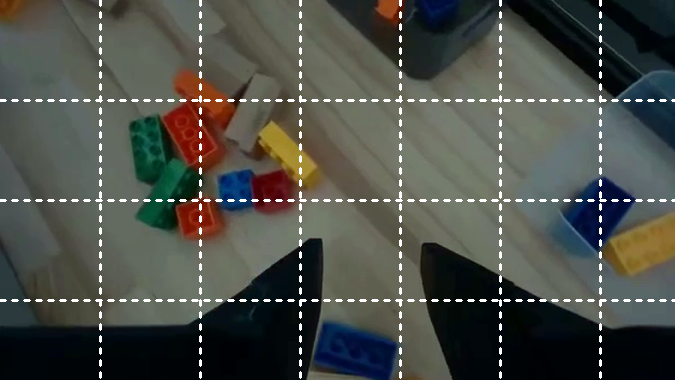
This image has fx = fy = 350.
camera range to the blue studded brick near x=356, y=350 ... 28.6 cm
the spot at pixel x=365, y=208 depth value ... 33.7 cm
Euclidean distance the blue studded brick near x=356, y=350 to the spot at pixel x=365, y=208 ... 12.6 cm
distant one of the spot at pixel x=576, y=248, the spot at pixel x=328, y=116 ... The spot at pixel x=328, y=116
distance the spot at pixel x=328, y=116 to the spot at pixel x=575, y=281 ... 28.0 cm
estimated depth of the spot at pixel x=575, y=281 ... 30.5 cm
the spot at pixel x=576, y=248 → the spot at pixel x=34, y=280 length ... 50.3 cm
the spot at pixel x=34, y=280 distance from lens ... 34.3 cm
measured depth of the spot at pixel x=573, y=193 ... 32.5 cm
